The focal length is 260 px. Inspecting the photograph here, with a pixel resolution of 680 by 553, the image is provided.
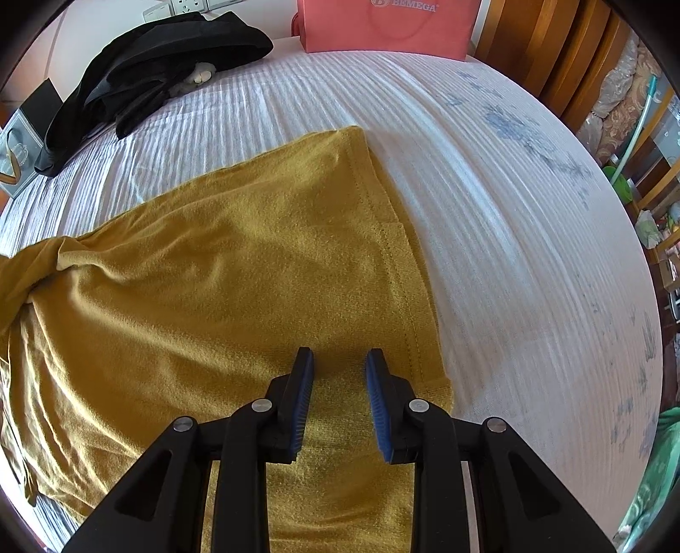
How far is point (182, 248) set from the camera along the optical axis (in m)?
0.14

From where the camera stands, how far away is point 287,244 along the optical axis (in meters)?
0.14

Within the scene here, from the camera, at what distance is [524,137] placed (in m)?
0.20

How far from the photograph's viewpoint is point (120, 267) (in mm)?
128

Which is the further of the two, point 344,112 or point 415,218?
point 344,112

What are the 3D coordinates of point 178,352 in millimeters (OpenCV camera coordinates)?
(-84, 34, 116)

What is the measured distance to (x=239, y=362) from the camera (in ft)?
0.38

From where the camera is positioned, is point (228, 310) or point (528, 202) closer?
point (228, 310)

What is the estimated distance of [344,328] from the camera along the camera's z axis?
0.12m

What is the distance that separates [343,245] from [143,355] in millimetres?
132

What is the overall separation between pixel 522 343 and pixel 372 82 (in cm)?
28.8

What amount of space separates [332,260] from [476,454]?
11.1cm

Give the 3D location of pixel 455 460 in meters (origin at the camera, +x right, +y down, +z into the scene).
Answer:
(0.031, 0.045, 0.052)

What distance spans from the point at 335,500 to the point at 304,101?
0.985 ft

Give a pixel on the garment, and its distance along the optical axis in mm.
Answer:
(238,264), 136 mm

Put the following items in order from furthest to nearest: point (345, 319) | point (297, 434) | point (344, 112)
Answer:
point (344, 112) > point (345, 319) > point (297, 434)

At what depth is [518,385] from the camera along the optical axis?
11.8 cm

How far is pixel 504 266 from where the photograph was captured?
14.4 centimetres
